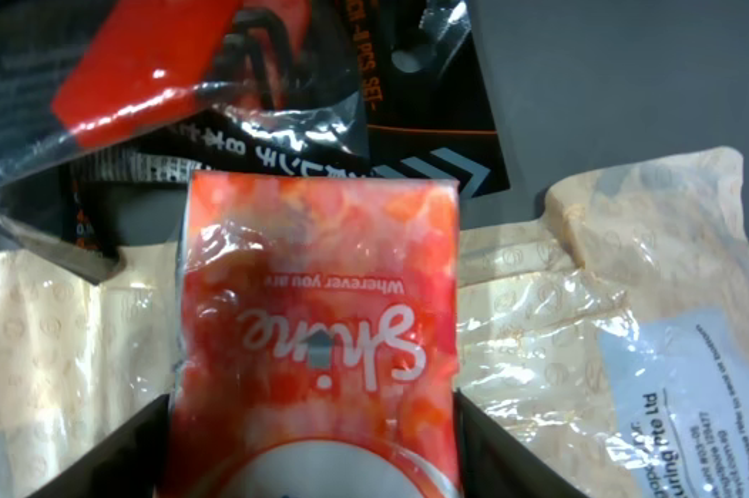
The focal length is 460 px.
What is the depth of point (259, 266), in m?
0.079
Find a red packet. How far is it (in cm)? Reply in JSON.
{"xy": [313, 423], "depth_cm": 7.3}
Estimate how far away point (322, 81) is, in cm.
10.6
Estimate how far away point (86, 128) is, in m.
0.086
